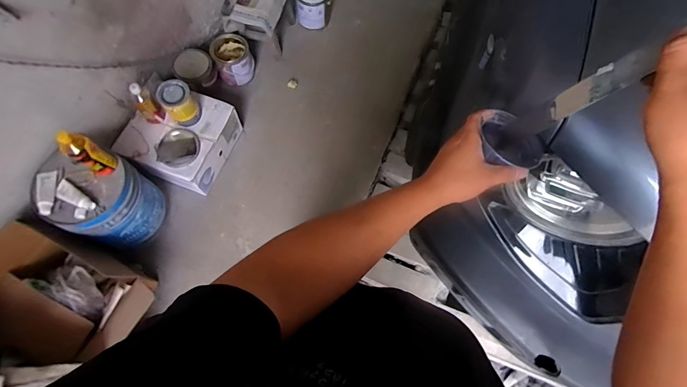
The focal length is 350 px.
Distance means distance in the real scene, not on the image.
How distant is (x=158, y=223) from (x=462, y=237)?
1078 millimetres

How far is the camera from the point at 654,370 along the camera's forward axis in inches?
9.26

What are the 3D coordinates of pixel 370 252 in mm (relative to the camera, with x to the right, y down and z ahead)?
(30, 64, 380)

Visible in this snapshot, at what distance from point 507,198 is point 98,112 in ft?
4.036

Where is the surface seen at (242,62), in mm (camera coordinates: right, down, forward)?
(-426, -556, 1484)

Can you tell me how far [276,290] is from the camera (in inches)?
11.84

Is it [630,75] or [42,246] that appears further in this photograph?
[42,246]

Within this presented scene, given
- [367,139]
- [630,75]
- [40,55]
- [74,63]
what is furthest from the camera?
[367,139]

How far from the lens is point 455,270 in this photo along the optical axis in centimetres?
81.5

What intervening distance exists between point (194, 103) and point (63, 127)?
388 mm

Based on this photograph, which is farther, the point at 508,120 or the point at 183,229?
the point at 183,229

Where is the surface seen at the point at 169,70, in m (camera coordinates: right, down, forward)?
(-0.691, -0.489, 1.392)

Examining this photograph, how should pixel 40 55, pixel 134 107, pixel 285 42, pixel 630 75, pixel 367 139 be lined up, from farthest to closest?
pixel 285 42
pixel 367 139
pixel 134 107
pixel 40 55
pixel 630 75

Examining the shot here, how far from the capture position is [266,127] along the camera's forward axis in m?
1.573

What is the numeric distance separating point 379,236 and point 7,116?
1.028 meters

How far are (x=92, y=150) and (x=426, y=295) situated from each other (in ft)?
3.820

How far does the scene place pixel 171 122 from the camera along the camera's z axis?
1.320m

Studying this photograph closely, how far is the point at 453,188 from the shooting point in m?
0.418

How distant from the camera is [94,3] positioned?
3.334 ft

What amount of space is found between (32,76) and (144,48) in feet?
1.421

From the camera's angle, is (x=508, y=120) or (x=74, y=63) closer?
(x=508, y=120)

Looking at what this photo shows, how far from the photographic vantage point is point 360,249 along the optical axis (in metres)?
0.364

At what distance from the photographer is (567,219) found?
1.947ft
